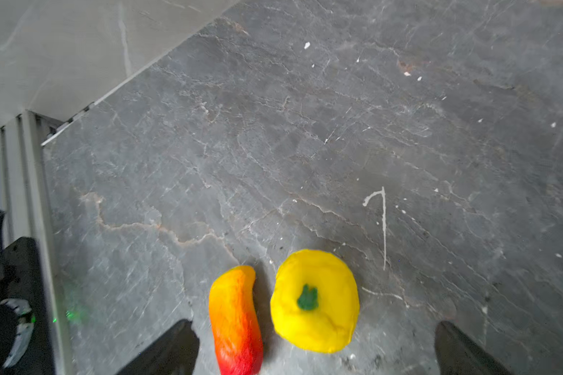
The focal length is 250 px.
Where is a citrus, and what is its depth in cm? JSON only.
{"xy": [316, 300], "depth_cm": 15.7}
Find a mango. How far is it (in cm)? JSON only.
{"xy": [236, 325], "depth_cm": 18.8}
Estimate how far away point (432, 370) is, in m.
0.18
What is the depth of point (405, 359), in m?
0.18
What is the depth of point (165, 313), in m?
0.23
